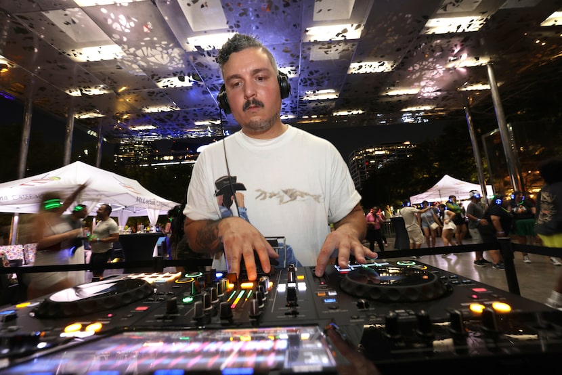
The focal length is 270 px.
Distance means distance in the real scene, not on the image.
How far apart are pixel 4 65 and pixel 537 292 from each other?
921 cm

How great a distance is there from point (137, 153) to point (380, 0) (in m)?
9.16

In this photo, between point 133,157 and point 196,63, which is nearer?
point 196,63

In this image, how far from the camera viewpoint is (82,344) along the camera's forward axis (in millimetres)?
371

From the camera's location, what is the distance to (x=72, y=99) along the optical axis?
6.58 m

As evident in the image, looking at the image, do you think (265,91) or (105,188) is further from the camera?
(105,188)

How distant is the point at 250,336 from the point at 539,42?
330 inches

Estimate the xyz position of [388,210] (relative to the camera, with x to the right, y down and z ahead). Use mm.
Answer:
(4226, 914, 10562)

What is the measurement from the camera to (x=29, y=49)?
480cm

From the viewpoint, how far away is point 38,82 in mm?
5801

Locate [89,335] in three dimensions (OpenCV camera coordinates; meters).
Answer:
(-0.30, 0.23, 0.42)

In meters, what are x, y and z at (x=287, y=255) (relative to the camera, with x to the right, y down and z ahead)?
(0.03, 0.30, 1.18)

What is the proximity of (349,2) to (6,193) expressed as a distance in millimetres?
6462

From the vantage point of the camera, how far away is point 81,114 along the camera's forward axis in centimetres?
742

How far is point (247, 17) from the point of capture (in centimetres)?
434

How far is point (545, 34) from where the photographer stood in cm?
547

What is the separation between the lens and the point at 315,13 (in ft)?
14.2

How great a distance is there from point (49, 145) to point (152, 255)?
5974 mm

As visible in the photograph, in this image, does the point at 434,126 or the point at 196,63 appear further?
the point at 434,126

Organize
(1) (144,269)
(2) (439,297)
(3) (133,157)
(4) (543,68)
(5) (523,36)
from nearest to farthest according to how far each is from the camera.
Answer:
(2) (439,297)
(1) (144,269)
(5) (523,36)
(4) (543,68)
(3) (133,157)

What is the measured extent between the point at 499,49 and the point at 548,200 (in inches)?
179

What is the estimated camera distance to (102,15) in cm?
418

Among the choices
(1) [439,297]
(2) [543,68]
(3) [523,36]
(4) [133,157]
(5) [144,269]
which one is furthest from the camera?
(4) [133,157]
